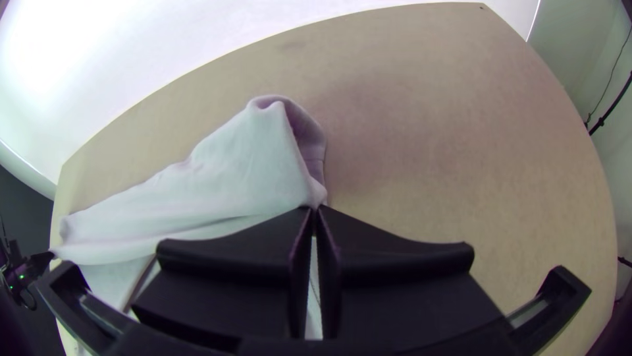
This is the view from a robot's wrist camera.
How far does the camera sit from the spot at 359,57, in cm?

21.0 cm

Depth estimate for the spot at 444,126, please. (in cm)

15.5 cm

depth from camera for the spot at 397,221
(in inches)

5.3 in

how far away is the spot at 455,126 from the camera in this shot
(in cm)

15.2 cm

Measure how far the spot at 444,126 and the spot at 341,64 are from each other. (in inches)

4.5 in

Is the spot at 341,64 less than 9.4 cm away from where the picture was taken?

no

